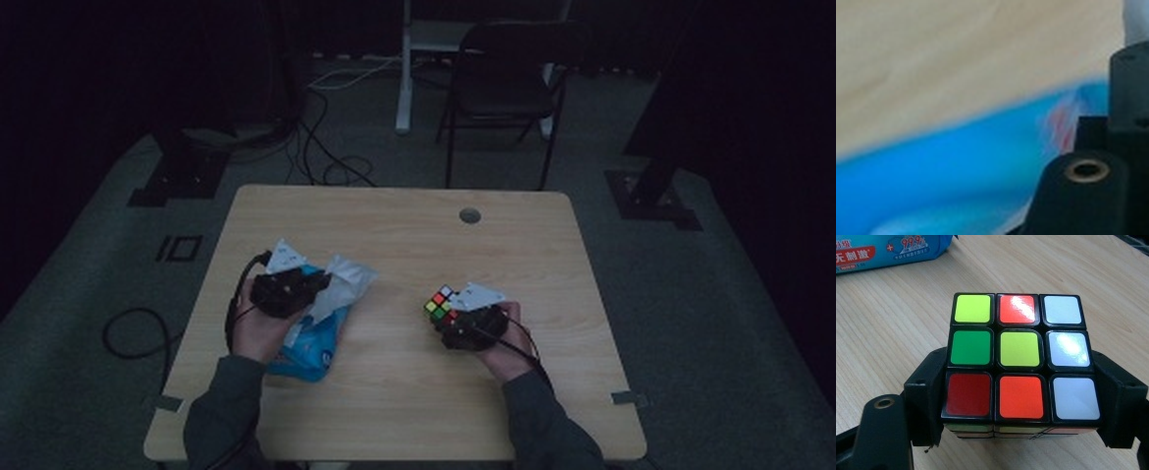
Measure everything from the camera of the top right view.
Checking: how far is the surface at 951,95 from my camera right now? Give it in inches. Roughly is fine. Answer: Around 11 inches.
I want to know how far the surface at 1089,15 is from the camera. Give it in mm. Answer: Roughly 292 millimetres.
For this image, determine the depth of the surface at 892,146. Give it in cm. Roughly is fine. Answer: Roughly 19 centimetres.
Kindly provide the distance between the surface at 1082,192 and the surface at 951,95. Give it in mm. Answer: roughly 215 millimetres
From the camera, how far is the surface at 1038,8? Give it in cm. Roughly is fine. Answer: Its depth is about 30 centimetres.
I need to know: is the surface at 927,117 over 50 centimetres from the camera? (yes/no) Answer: No.
